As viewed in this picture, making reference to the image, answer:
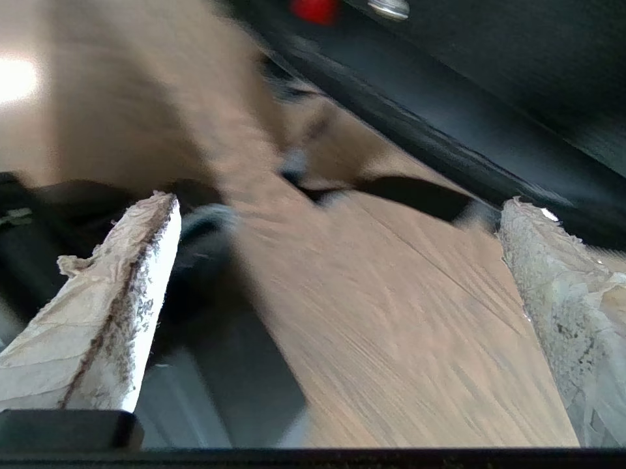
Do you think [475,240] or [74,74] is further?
[74,74]

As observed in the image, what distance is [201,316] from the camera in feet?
1.46

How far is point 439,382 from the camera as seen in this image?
432mm

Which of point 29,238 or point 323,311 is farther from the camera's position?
point 323,311

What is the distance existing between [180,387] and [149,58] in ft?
1.19

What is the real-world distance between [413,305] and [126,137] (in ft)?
1.43

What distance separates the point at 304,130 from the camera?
0.39 metres

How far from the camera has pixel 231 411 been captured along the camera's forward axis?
1.355ft

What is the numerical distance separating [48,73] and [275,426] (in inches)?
23.32

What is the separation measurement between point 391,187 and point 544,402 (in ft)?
0.76

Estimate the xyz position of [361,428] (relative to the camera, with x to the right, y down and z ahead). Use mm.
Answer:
(63, 256, 551)

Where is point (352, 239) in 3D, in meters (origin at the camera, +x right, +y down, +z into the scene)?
(0.038, 0.005, 0.417)

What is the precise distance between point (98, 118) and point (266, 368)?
42.0 cm

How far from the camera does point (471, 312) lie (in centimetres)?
37.4

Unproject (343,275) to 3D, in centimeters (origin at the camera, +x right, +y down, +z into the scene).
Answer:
(3.1, 4.4, 44.5)

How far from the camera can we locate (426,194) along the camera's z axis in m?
0.34

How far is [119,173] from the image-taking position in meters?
0.62

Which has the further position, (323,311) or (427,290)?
(323,311)

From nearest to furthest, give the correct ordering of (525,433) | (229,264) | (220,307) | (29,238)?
(29,238) → (525,433) → (220,307) → (229,264)

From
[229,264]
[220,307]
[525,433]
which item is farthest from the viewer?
[229,264]

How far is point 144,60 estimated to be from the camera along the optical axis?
483 millimetres

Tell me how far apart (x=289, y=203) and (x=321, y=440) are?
1.233ft

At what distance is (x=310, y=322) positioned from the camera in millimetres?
512
